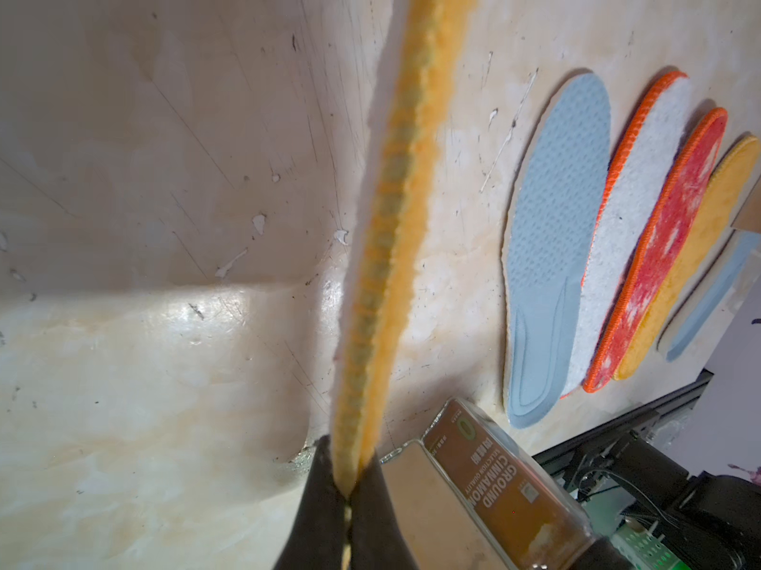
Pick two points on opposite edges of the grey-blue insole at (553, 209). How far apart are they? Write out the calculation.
True span ≈ 23.3 cm
Opposite edges: (511, 424), (581, 74)
Span in the image = sqrt((581 - 511)^2 + (424 - 74)^2) = 357 px
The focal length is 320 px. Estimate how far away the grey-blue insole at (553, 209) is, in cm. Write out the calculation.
Distance = focal length * true span / span in the image = 320 * 23.3 / 357 = 20.9 cm
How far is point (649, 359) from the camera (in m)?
0.387
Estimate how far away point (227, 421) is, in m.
0.148
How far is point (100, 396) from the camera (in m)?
0.119
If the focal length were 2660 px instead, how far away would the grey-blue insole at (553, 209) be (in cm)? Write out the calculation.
Distance = focal length * true span / span in the image = 2660 * 23.3 / 357 = 173.6 cm
